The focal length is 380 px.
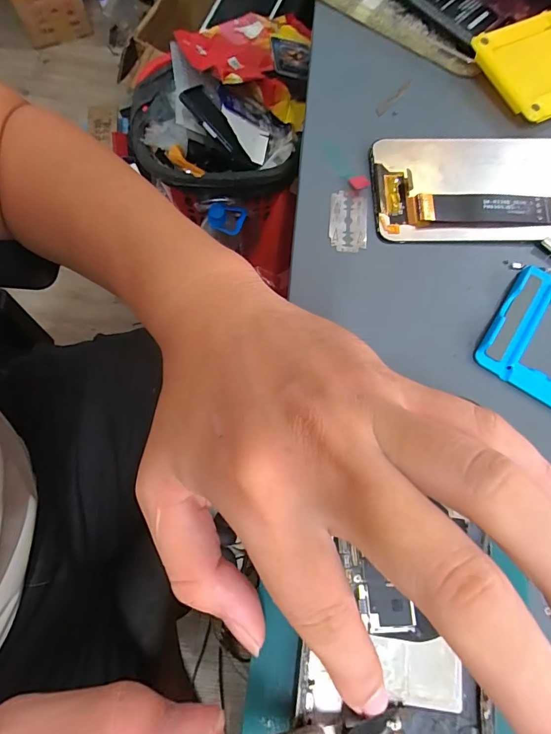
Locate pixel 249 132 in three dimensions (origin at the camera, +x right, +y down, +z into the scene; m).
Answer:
(-0.048, -0.422, 0.685)

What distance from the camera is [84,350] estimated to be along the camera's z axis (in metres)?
0.449

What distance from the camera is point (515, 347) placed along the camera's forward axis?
196mm

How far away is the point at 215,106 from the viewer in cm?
70.7

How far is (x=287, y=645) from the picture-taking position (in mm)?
146

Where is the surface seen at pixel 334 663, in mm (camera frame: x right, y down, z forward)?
(19, 93, 120)

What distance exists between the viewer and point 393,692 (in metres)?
0.140

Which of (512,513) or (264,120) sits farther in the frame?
(264,120)

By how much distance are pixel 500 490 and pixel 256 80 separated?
2.591ft

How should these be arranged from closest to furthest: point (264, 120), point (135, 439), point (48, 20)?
point (135, 439) < point (264, 120) < point (48, 20)

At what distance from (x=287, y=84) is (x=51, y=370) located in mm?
658

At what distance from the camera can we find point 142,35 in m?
0.954

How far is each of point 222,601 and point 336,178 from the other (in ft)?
0.736

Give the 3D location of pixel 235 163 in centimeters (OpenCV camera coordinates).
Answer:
(-7.5, -38.0, 70.7)

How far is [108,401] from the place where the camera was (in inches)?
16.44

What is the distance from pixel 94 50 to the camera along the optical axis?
4.125ft

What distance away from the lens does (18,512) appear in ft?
1.017

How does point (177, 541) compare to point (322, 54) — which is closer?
point (177, 541)

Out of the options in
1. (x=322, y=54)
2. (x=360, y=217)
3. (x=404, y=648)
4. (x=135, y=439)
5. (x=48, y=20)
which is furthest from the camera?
(x=48, y=20)

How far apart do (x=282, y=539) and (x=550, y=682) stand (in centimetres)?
6.7

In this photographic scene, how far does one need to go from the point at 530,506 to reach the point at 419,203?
183 mm

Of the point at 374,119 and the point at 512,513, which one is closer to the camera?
the point at 512,513

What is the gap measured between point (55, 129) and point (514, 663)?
1.084ft
